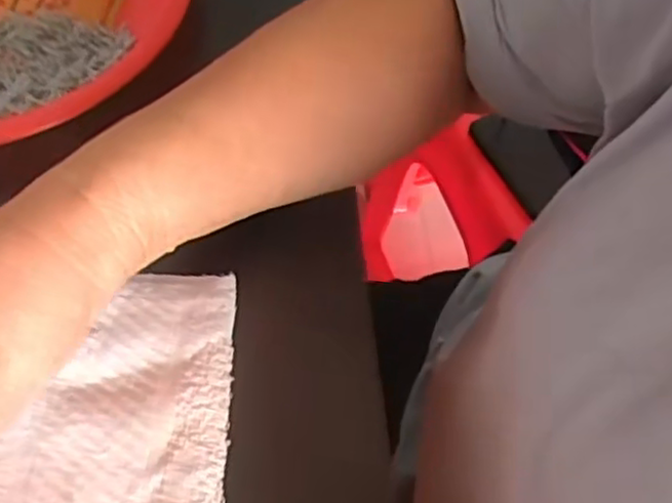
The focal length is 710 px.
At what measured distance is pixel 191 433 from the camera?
275mm

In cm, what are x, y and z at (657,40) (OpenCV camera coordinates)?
(11.0, -7.2, 23.9)

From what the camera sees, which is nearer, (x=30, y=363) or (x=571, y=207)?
(x=30, y=363)

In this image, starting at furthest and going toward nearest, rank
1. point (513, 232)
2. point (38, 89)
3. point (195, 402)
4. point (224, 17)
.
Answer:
point (513, 232) > point (224, 17) > point (38, 89) > point (195, 402)

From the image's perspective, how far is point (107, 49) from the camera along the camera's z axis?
367 mm

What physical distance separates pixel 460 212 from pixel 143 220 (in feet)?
1.800

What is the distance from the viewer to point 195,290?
30.7 cm

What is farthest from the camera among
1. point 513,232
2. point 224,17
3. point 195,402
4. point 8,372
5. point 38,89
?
point 513,232

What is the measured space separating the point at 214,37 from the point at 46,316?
22.7cm

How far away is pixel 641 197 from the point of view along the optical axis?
236 millimetres

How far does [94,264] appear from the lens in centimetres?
21.9

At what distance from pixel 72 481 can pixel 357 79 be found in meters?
0.192

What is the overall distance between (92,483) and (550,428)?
16.3 centimetres

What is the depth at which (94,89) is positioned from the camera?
343 millimetres

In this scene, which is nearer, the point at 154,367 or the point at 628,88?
the point at 628,88

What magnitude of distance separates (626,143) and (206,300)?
0.582 ft

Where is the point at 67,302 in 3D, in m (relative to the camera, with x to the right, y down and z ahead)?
(-0.079, 0.015, 0.211)

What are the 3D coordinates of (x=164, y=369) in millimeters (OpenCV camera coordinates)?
(-68, 46, 289)

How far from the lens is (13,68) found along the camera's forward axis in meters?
0.363

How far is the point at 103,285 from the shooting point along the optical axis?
0.732 feet

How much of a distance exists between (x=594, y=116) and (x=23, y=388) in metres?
0.241

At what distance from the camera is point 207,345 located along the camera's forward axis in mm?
292

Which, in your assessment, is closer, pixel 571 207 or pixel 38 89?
pixel 571 207
